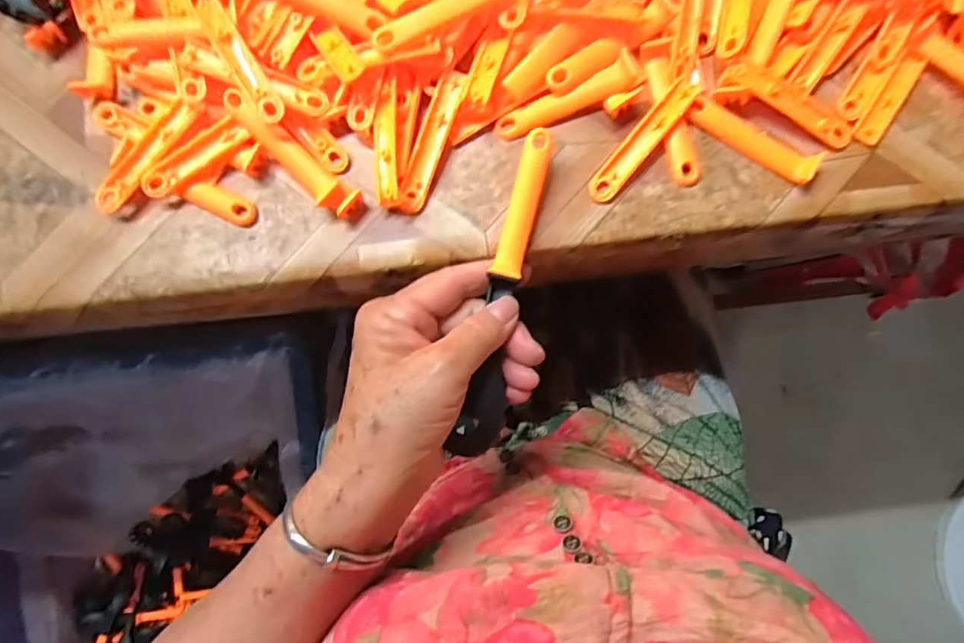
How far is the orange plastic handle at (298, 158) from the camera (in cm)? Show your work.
Opposite edges: (225, 102), (362, 213)
Actual size ~ 9.4 cm
Apparent size = sqrt((362 - 225)**2 + (213 - 102)**2) = 176 px
Focal length ~ 510 px
Depth = focal length * actual size / apparent size = 510 * 9.4 / 176 = 27.2 cm
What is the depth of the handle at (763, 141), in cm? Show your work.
Opposite edges: (690, 110), (816, 173)
Actual size ~ 7.6 cm
Apparent size = sqrt((816 - 690)**2 + (173 - 110)**2) = 141 px
Depth = focal length * actual size / apparent size = 510 * 7.6 / 141 = 27.5 cm
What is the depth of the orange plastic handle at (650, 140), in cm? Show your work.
Opposite edges: (693, 83), (592, 200)
Actual size ~ 8.3 cm
Apparent size = sqrt((693 - 592)**2 + (200 - 83)**2) = 155 px
Depth = focal length * actual size / apparent size = 510 * 8.3 / 155 = 27.3 cm
